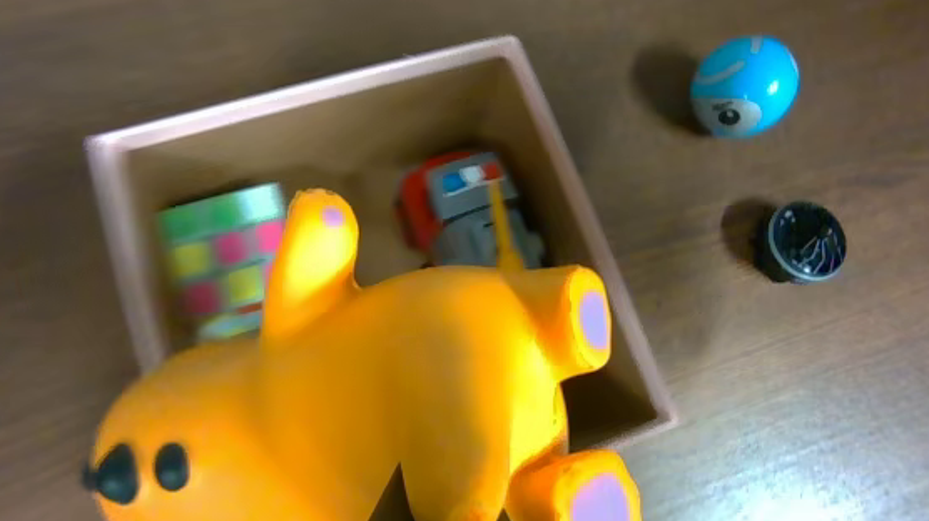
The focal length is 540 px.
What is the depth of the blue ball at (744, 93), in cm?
32.2
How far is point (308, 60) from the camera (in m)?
0.351
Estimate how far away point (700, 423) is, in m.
0.326
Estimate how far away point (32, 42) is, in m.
0.331
